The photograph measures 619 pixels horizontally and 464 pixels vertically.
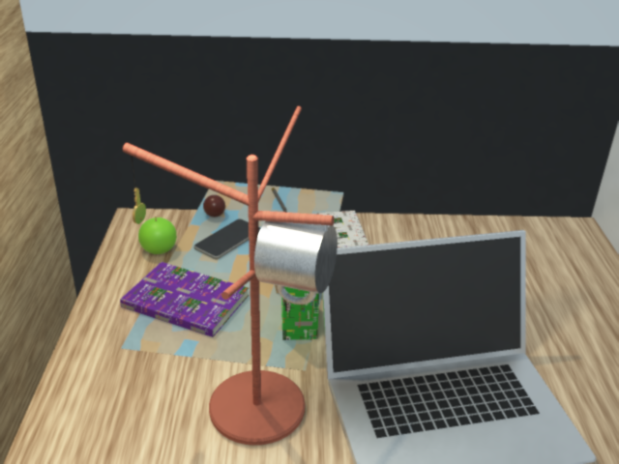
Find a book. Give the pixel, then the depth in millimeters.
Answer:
(184,299), 1289 millimeters

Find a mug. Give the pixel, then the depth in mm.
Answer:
[296,258], 864 mm

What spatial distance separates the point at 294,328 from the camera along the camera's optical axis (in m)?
1.21

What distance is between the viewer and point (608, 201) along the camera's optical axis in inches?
60.52

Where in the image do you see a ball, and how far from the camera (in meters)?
(214, 206), 1.538 meters

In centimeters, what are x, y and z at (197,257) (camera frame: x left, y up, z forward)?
(23.0, -5.3, 143.5)

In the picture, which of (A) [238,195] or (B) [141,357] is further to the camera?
(B) [141,357]

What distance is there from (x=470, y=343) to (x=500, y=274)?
0.13m

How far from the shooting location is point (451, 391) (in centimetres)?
111.5

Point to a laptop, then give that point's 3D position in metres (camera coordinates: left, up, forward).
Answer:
(440, 356), at (-0.219, -0.208, 1.167)

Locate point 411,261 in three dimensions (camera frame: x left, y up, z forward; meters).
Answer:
(-0.165, -0.048, 1.129)

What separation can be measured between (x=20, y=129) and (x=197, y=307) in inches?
20.09

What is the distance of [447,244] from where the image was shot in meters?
1.14

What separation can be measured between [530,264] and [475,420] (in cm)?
48.7

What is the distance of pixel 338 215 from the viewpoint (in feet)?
4.99

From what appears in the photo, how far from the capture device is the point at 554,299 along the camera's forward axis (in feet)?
4.42

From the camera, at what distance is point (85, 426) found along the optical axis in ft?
3.45

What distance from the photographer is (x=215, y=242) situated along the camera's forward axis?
147.0 centimetres

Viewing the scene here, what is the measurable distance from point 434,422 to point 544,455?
161 millimetres

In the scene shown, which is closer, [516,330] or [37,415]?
[37,415]
